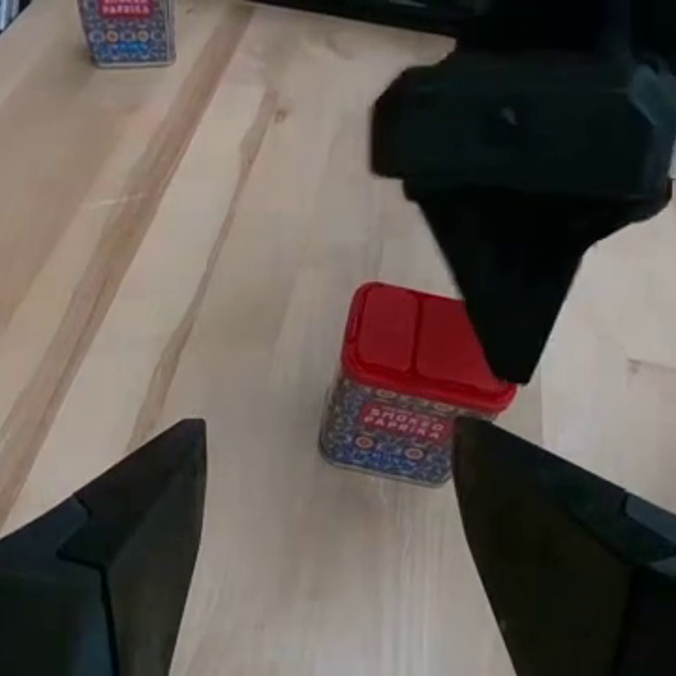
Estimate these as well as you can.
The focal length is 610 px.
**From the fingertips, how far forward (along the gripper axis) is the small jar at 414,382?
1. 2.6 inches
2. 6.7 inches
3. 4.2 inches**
3

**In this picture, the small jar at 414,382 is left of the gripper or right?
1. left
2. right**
2

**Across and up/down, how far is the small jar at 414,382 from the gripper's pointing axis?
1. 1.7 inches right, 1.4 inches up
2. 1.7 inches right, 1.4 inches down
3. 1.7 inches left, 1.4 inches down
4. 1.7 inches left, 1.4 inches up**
2

